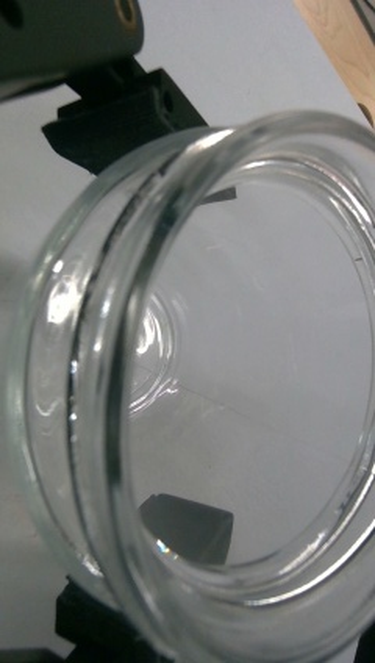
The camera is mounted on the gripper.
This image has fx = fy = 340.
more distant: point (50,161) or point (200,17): Point (200,17).
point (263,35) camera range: 247 millimeters.
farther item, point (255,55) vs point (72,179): Point (255,55).
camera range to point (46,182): 176 millimeters.
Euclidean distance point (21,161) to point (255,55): 191 millimeters.
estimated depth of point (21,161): 169 millimeters.
